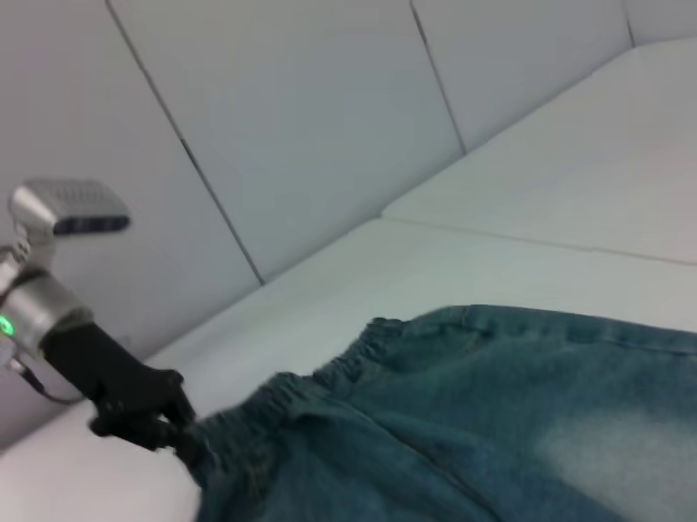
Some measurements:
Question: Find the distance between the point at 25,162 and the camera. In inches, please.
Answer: about 30.4 inches

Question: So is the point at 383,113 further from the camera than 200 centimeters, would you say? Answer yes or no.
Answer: no

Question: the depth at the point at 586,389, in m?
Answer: about 0.449 meters

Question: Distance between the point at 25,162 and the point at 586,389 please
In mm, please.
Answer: about 661 millimeters

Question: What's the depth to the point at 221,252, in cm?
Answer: about 90.7 centimeters

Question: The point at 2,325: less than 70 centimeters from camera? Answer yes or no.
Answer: yes

